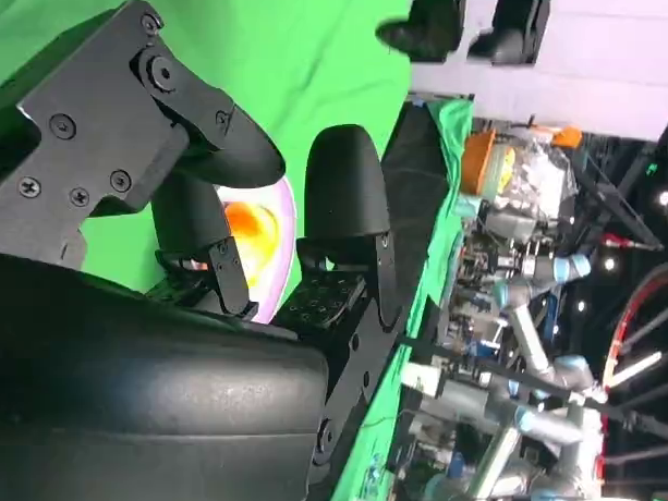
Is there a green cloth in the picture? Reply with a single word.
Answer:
Yes
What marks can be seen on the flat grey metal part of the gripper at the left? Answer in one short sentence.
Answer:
It is dotted with several round screw heads.
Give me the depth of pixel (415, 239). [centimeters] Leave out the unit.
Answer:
101.0
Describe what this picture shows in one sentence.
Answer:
Black robotic fingers reach over a green-covered surface holding a pale plate with something yellow and orange on it, with a cluttered workspace full of equipment in the background.
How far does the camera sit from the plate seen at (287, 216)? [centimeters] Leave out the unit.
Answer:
39.3
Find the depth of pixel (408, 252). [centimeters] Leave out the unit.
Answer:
99.8
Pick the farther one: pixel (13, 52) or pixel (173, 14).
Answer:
pixel (173, 14)
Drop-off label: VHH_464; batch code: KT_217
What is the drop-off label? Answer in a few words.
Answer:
VHH_464
